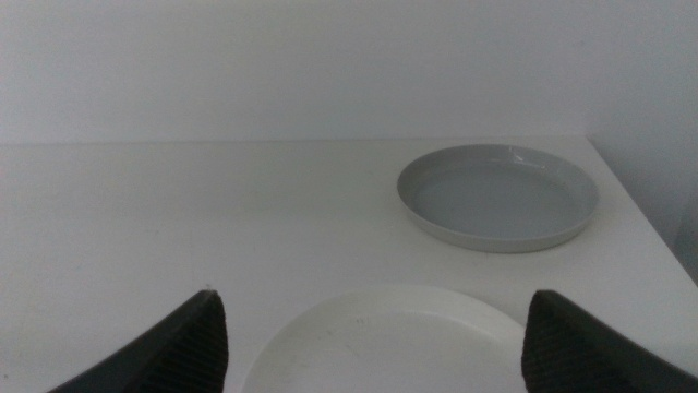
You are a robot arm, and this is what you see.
Input: Tell me whether the hand should shift up or down, as the wrist camera sees it, to point at the white bowl at (381, 341).
Output: down
Input: Does aligning the hand with the white bowl at (381, 341) involve moving right? Write 1 for yes and 0 for no.
Output: 1
Input: what sideways move puts the gripper in line with the grey bowl at (496, 197) (millimeters)?
Output: right 140
Input: In the approach direction, what's the distance between the fingertips and the white bowl at (381, 341) (millimeters)?
Output: 184
Input: The grey bowl at (496, 197) is how far from the camera (millimeters)?
Output: 496
